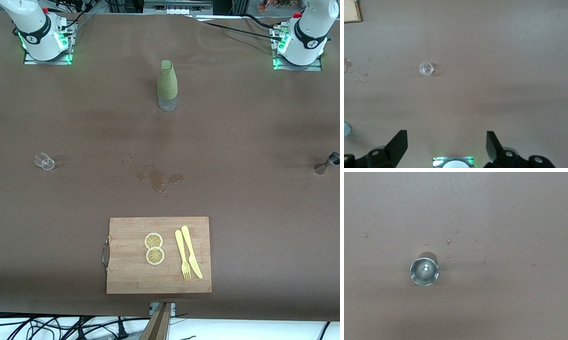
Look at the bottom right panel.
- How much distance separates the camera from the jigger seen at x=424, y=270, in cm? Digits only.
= 55
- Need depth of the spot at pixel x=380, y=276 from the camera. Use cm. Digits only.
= 58
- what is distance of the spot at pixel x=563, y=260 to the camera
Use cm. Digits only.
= 60
